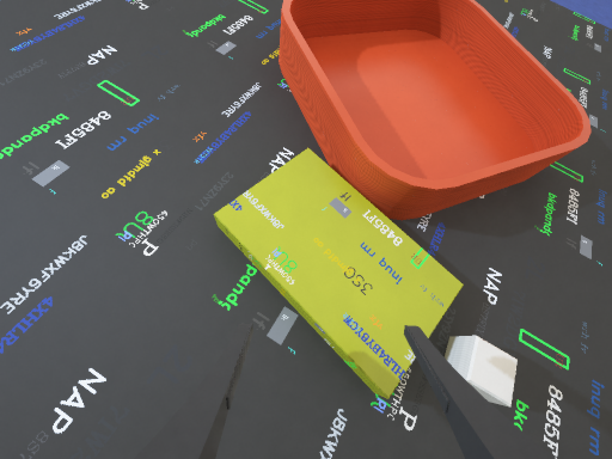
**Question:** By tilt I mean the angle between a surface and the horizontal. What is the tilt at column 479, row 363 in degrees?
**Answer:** About 1 deg.

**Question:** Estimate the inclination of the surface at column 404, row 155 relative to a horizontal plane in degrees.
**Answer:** About 0 deg.

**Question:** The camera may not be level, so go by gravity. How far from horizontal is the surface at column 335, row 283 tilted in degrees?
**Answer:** About 0 deg.

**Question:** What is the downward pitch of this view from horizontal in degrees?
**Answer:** About 64 deg.

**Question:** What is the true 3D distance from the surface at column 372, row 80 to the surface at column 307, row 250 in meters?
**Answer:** About 0.222 metres.

